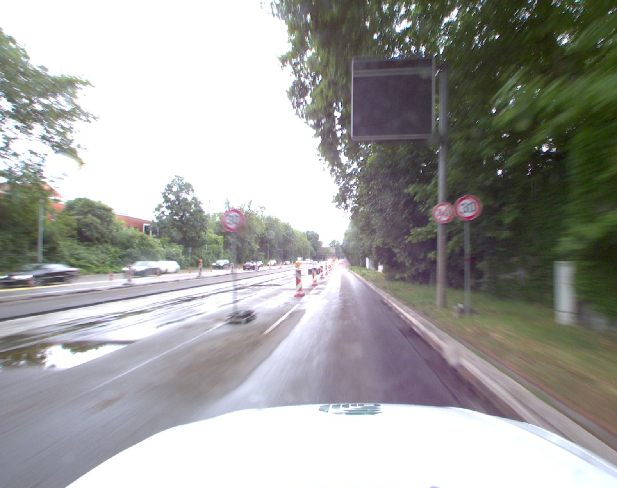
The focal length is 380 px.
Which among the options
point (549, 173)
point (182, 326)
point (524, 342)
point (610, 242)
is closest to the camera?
point (524, 342)

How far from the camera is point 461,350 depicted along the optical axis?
5653 mm

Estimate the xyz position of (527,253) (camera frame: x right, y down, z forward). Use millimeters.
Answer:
(6977, 300, 11384)

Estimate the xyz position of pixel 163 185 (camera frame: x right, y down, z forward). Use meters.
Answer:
(-22.55, -8.91, 62.80)

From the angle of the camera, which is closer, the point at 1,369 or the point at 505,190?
the point at 1,369

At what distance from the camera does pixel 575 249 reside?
7.35 metres

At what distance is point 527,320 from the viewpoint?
7.18 metres

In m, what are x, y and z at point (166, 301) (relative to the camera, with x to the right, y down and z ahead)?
(-5.73, 2.34, 16.10)

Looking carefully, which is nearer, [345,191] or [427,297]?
[427,297]

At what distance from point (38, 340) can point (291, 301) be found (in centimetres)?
868

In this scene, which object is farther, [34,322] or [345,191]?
[345,191]

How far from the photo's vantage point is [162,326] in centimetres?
961

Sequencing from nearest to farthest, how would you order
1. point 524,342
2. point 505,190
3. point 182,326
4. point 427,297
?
point 524,342, point 182,326, point 505,190, point 427,297

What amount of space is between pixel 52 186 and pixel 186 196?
120 feet

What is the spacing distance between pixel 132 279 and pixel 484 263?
21.2 meters

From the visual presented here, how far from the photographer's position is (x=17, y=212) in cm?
3286

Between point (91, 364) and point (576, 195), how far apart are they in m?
9.50

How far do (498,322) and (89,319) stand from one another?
10646 millimetres

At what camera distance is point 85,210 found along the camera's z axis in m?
43.9

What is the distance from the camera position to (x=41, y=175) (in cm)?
2835

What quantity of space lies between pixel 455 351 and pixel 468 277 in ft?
39.4

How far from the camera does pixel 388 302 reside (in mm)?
14350

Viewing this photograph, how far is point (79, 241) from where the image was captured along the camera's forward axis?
1797 inches
